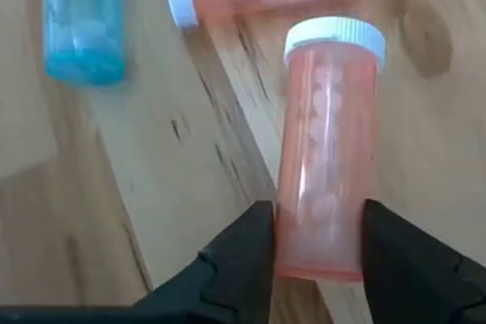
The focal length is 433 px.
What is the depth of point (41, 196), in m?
0.13
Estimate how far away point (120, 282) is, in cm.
12.7
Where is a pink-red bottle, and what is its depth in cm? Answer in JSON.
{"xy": [321, 164], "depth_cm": 10.4}
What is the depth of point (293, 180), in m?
0.10
